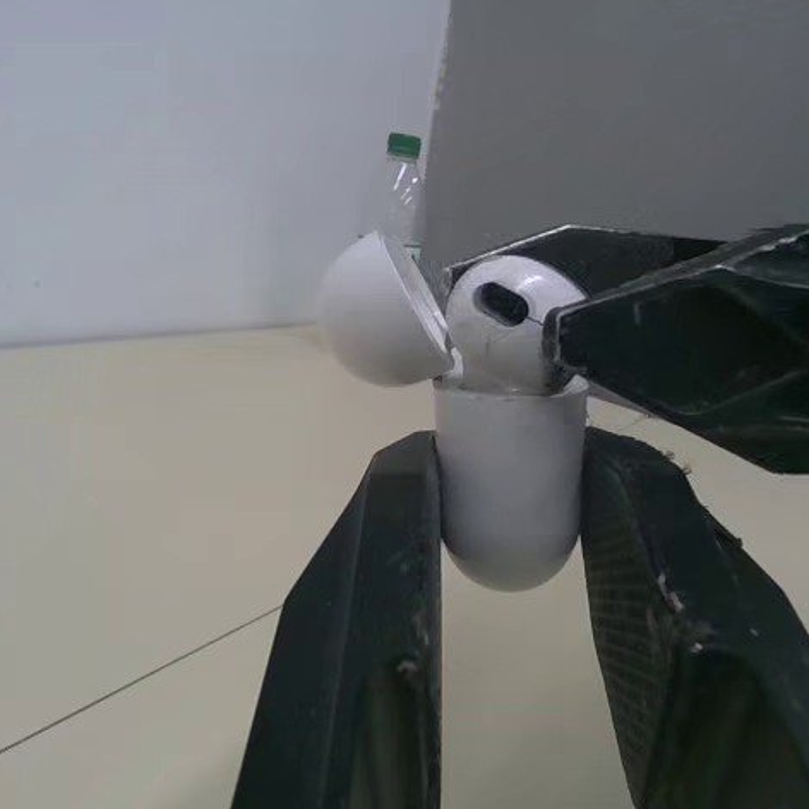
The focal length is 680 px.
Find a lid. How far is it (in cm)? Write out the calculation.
Pixel: (372, 311)
Edge pixels: (344, 251), (410, 383)
Span in pixels = √((410 − 344)² + (383 − 251)²) = 148 px
True span ≈ 1.7 cm
Depth = focal length × true span ÷ span in pixels = 680 × 1.7 ÷ 148 = 7.8 cm
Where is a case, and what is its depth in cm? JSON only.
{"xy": [506, 503], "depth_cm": 8.2}
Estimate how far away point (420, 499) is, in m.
0.075
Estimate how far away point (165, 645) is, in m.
0.252
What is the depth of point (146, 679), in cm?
23.4
